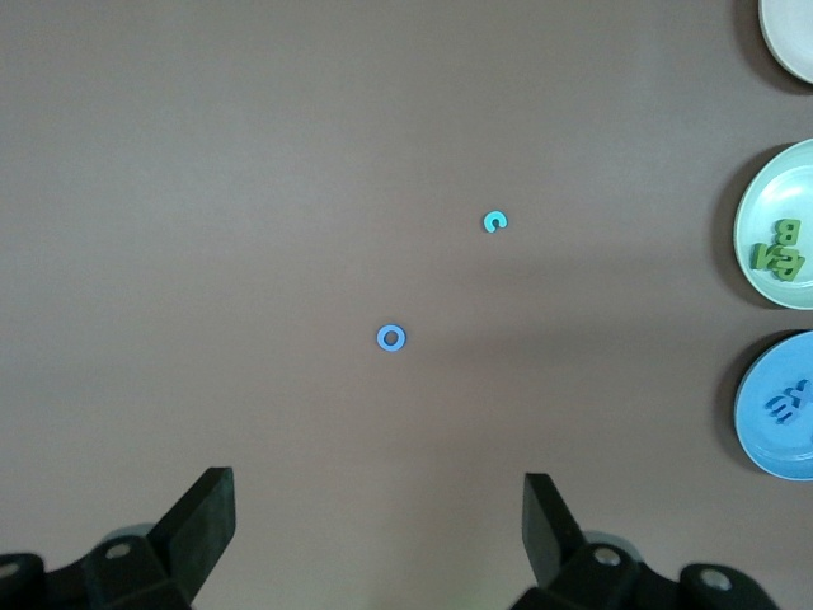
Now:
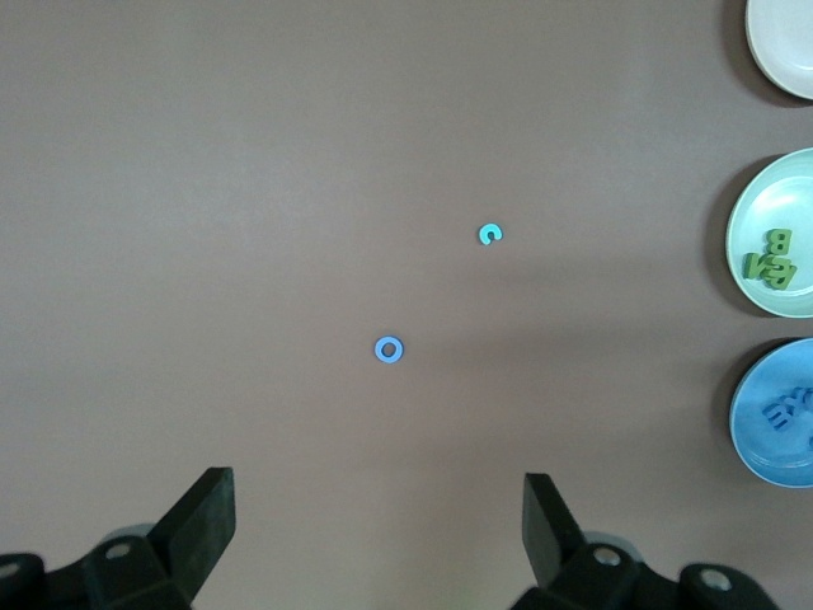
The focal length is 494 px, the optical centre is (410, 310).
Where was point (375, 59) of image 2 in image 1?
[380, 41]
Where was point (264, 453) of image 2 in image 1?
[264, 441]
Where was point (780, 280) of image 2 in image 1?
[788, 271]
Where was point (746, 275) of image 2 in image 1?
[753, 265]
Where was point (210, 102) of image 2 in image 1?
[211, 84]
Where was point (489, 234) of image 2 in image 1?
[494, 222]
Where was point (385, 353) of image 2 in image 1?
[387, 342]
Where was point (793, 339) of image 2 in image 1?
[800, 331]
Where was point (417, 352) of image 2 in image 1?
[419, 340]
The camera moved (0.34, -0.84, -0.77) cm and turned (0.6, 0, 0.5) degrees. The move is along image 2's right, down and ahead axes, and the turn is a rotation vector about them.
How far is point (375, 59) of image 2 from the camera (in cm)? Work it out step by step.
In image 1: (380, 41)
Lens distortion: small
Corrected for the turn = (380, 41) rotated by (-0.6, 0, -0.5) degrees = (378, 48)
Parallax in y = 48 - 59 = -11 px
Pixels from centre = 48 - 310 = -262 px
Depth = (focal length * move down - pixels from centre * move ahead) / parallax = (494 * (-0.84) - (-262) * (-0.77)) / (-11) = (-414.96 - 201.74) / (-11) = -616.7 / (-11) = 56.1 cm
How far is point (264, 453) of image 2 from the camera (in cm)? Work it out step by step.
In image 1: (264, 441)
Lens distortion: small
Corrected for the turn = (264, 441) rotated by (-0.6, 0, -0.5) degrees = (265, 448)
Parallax in y = 448 - 453 = -5 px, too small to triangulate
Estimated depth ≈ 62.0 cm
